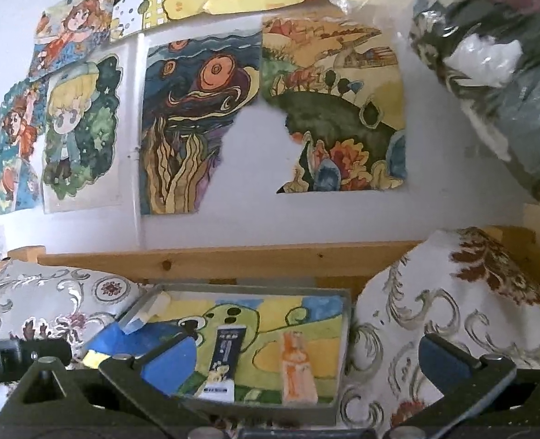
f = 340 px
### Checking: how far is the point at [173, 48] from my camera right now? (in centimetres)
approx. 65.6 cm

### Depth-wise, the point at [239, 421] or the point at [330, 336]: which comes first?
the point at [239, 421]

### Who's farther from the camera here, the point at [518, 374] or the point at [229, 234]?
the point at [229, 234]

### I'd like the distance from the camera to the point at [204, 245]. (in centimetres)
approx. 67.7 cm

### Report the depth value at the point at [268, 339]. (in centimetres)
approx. 47.7 cm

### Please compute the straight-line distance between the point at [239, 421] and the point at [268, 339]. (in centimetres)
approx. 15.7 cm

